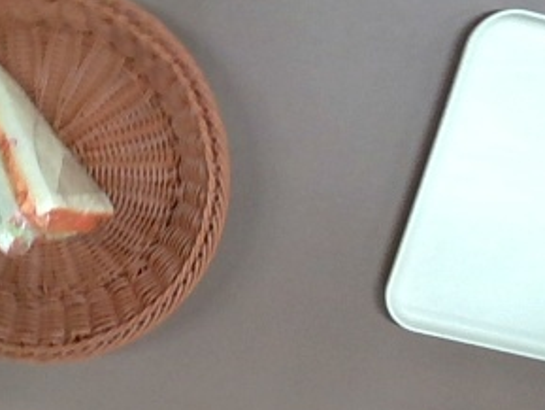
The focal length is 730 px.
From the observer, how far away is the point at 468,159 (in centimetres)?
60.4

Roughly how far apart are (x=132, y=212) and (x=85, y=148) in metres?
0.065

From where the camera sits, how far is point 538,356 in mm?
657

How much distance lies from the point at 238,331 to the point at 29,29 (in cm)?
30.0

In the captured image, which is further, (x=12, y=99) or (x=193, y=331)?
(x=193, y=331)

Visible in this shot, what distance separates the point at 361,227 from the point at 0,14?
0.327 meters

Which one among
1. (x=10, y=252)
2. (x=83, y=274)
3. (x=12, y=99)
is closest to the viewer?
(x=10, y=252)

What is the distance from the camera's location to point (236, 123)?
579 mm

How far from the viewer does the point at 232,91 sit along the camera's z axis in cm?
57.1

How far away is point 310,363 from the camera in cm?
64.1

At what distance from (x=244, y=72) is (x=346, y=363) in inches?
10.41

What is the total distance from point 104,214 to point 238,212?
4.44 inches

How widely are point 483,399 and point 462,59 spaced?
296 mm

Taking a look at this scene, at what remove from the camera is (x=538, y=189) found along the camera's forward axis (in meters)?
0.618

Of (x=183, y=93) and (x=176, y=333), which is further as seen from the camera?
(x=176, y=333)

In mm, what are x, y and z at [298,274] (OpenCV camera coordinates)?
(20, 58, 618)

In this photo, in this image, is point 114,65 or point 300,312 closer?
point 114,65

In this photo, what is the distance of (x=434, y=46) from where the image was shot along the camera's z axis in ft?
1.903

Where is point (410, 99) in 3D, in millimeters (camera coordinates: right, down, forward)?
(105, -82, 589)

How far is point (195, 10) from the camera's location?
1.809ft

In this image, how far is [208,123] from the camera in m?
0.518

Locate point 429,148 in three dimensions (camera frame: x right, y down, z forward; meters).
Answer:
(0.121, -0.045, 0.601)

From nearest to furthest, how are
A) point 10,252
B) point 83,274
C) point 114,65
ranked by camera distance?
1. point 10,252
2. point 114,65
3. point 83,274
